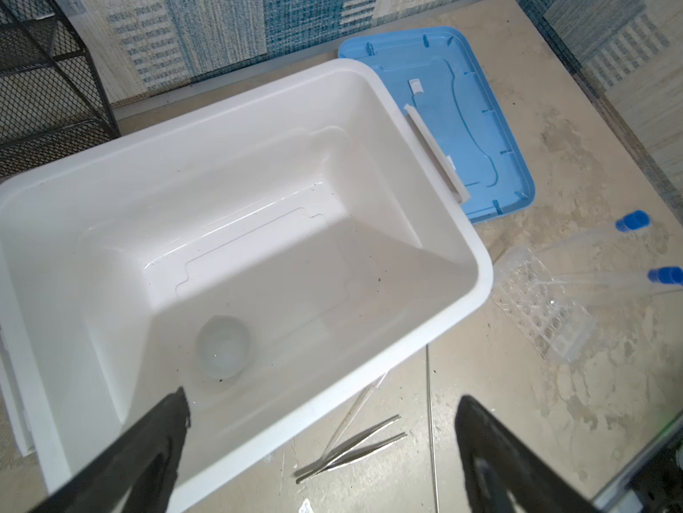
Q: What depth does the camera see the white tub located at (212, 116) at? No need to be exact. Don't use digits.
A: two hundred twenty-five millimetres
Q: Now determine: the metal tweezers located at (349, 449) or the blue lid located at (459, 120), which is farther from the camera?
A: the blue lid
Q: Which is the more faraway one, point (359, 69) or the long thin rod located at (430, 422)?
A: the long thin rod located at (430, 422)
Q: Could you estimate how far point (409, 204) is from the camera? No need to be exact. Don't use digits.
A: two hundred eighty-six millimetres
Q: Assess if the small white round dish located at (223, 349) is at a larger distance from the camera than point (418, 223).
A: yes
Q: what is distance between point (316, 445) and the small white round dish located at (223, 349)
No need to be exact. Don't use digits.
A: one hundred fifty-four millimetres
Q: How far is point (533, 92) from me, looking through this camera? No need to be exact. Don't use digits.
A: five hundred forty-two millimetres
Q: Measure the white tub located at (212, 116) to the long thin rod located at (430, 422), straight line. No need to be exact. Don't use digits.
A: four hundred one millimetres
